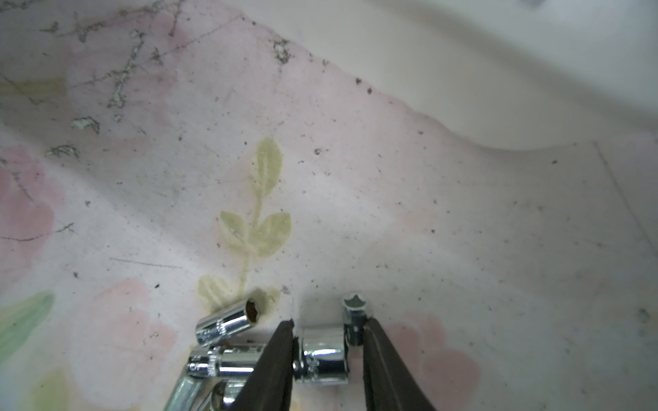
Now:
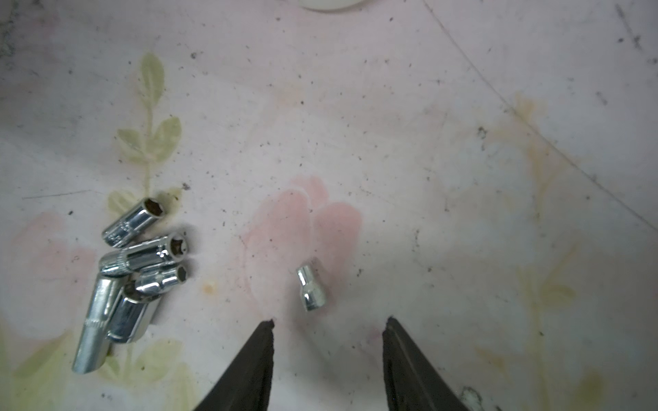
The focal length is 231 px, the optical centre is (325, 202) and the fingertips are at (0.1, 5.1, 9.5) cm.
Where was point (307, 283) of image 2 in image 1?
out of view
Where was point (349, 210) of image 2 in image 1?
[467, 362]
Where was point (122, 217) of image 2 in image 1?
[218, 315]
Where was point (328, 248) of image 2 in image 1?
[436, 397]
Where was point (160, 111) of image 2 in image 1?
[270, 203]
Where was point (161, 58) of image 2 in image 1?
[281, 146]
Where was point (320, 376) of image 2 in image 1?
out of view
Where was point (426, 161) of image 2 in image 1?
[569, 331]
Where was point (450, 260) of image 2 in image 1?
out of view
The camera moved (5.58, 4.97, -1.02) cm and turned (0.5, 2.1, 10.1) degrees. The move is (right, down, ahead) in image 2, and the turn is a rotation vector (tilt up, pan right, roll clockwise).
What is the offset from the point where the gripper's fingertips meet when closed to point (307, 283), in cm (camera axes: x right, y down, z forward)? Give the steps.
In image 1: out of view, so can't triangulate
Estimated depth ≈ 11.2 cm
Right of the camera ≈ -0.9 cm
Down from the camera ≈ 3.7 cm
From the fingertips = (right, down, depth) - fingertips = (-0.9, 3.7, 11.2) - (0.1, 5.1, 9.5) = (-1.0, -1.4, 1.7) cm
Between the fingers? no
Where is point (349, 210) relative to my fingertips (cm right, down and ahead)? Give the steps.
In image 1: (467, 362)
Lens distortion: small
With the camera's turn undone = (467, 362) rotated by (-0.5, -2.1, -10.1) degrees = (482, 335)
Parallax in x = 482 - 349 = 133 px
Pixels from centre = 482 - 325 = 157 px
Depth = (focal length · move right - pixels from centre · move ahead) / parallax = (231 · 5.58 - 157 · (-1.02)) / 133 = (1288.98 - (-160.14)) / 133 = 1449.12 / 133 = 10.9 cm
Right of the camera = (x - centre x) · depth / focal length = (349 - 325) · 10.9 / 231 = 1.1 cm
Down from the camera = (y - centre y) · depth / focal length = (210 - 202) · 10.9 / 231 = 0.4 cm
From the fingertips = (right, down, depth) - fingertips = (1.1, 0.4, 10.9) - (0.1, 5.1, 9.5) = (1.0, -4.7, 1.4) cm
Between the fingers? no
